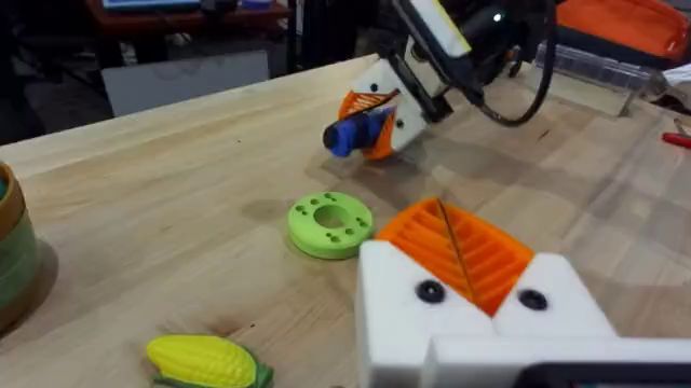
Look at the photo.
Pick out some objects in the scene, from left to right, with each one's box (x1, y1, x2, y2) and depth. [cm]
yellow toy corn: [147, 335, 273, 388], 26.7 cm
green ring: [288, 192, 375, 260], 42.2 cm
red tool: [662, 119, 691, 149], 66.0 cm

